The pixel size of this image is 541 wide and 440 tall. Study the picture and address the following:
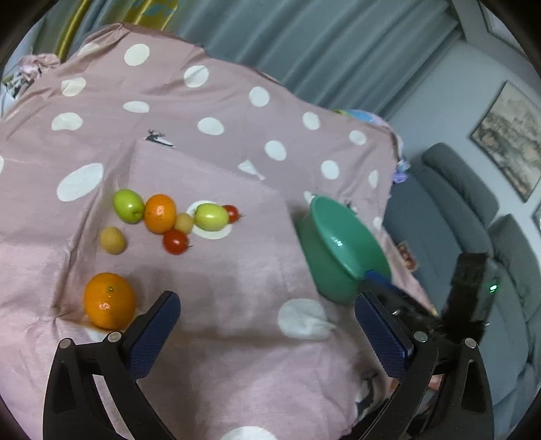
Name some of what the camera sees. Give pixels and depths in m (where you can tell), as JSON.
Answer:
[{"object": "green apple", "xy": [127, 205], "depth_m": 0.186}, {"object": "yellow-green fruit", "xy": [211, 217], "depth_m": 0.253}, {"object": "grey sofa", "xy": [473, 217]}]

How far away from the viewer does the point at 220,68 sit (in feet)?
1.436

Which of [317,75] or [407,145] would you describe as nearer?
[317,75]

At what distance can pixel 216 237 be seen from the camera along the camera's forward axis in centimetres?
26.8

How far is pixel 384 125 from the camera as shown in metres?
0.685

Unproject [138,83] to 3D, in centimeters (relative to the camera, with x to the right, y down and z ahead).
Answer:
(-33.0, -37.7, 35.1)

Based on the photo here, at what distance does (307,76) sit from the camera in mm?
898

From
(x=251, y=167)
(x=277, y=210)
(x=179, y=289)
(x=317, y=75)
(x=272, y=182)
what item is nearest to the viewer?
(x=179, y=289)

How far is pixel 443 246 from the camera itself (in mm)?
651

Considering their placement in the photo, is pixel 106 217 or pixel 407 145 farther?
pixel 407 145

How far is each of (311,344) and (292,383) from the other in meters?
0.049

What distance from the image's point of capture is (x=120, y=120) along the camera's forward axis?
0.294 metres

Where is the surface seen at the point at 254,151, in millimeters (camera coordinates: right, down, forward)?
(-37, -211, 522)

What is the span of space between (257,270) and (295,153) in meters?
0.461

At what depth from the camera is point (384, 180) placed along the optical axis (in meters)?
0.707

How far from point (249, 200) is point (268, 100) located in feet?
1.329

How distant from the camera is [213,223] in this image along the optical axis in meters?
0.256

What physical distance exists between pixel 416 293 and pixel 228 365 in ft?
2.462
